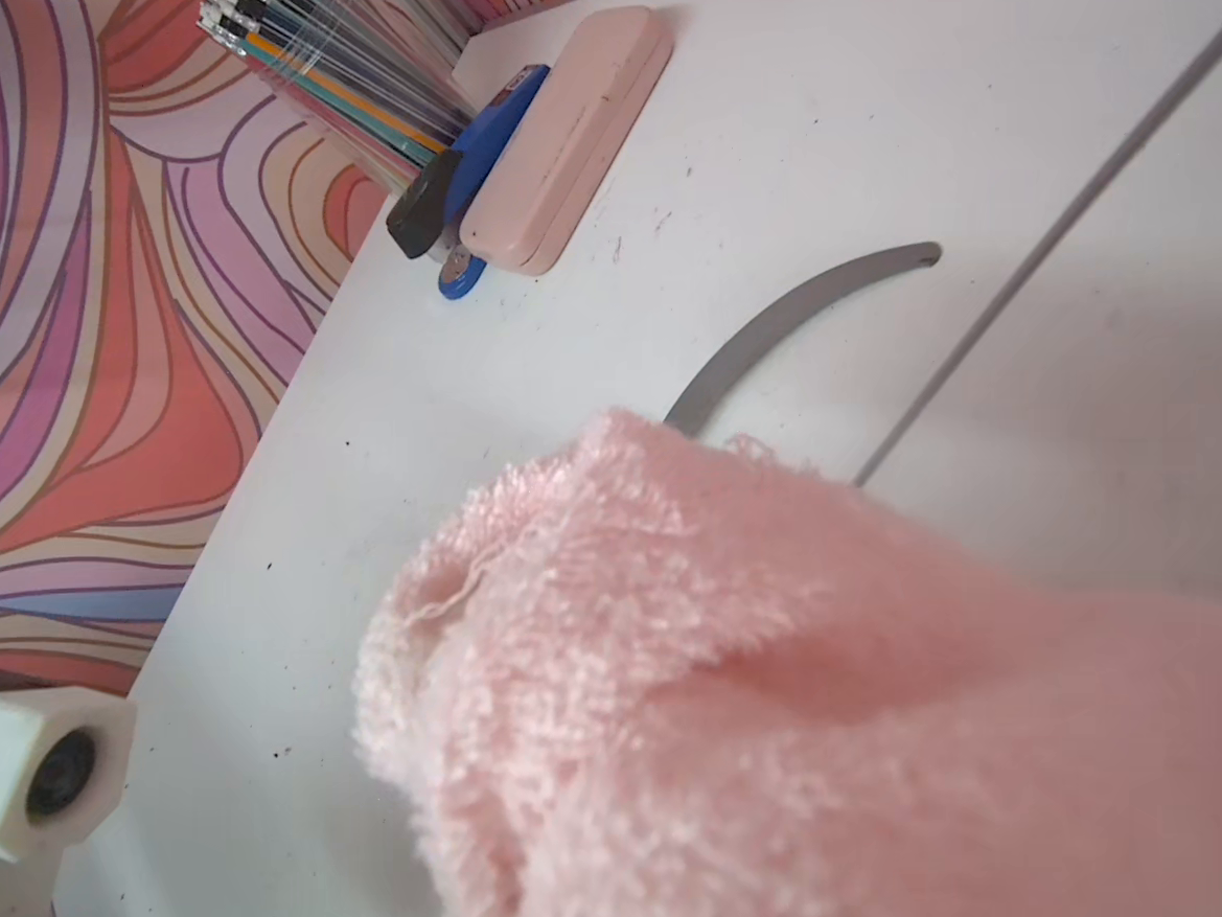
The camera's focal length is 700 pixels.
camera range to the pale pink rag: 5.6 centimeters
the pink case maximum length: 17.0 centimeters
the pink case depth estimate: 40.6 centimeters
